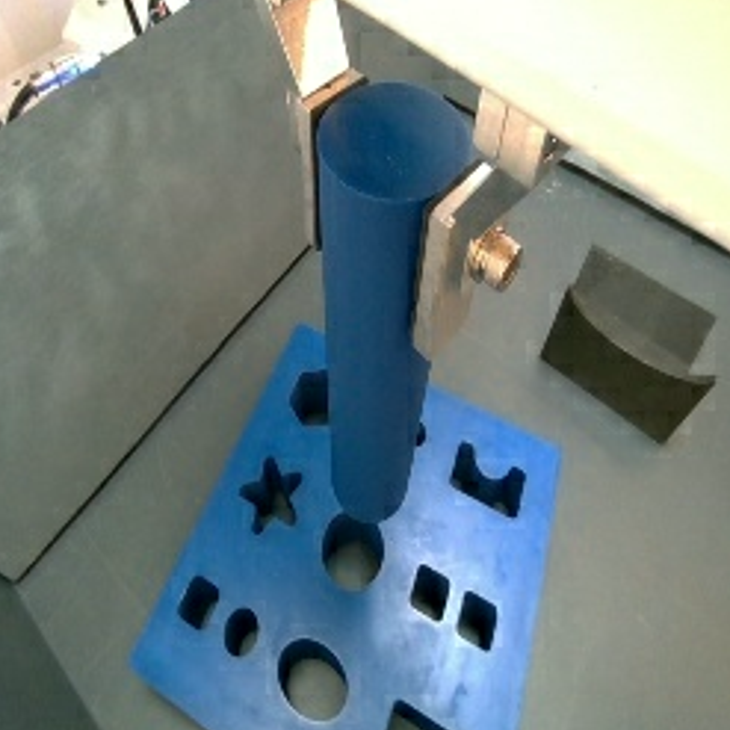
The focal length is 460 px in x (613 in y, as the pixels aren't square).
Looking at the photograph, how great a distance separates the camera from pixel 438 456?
35.1 cm

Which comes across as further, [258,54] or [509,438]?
[258,54]

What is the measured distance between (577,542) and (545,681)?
0.088 metres

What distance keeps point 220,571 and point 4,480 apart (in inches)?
7.20

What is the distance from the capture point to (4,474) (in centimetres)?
34.1

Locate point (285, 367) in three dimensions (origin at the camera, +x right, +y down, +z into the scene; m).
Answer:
(-0.067, 0.002, 0.385)

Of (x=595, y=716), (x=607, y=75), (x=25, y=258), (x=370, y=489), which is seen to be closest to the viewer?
(x=607, y=75)

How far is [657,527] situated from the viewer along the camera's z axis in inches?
15.01

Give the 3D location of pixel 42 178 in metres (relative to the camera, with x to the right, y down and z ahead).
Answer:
(-0.256, -0.111, 0.357)

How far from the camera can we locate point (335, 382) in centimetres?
18.2

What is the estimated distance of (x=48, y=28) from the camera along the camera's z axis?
0.723m

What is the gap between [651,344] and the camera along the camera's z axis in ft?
1.495

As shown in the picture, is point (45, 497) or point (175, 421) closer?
point (45, 497)

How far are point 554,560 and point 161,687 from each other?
29.1 centimetres

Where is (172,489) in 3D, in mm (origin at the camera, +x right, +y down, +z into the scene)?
(-164, 80, 389)

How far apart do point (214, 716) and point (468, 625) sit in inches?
7.02

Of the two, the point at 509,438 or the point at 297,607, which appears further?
the point at 509,438

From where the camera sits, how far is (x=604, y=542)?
375mm

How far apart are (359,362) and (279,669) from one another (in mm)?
199

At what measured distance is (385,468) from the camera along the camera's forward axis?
0.205m

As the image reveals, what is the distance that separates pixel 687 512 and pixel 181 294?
462 mm

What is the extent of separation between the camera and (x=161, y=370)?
0.416 metres

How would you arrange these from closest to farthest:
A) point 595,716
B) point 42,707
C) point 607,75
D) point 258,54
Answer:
1. point 607,75
2. point 42,707
3. point 595,716
4. point 258,54
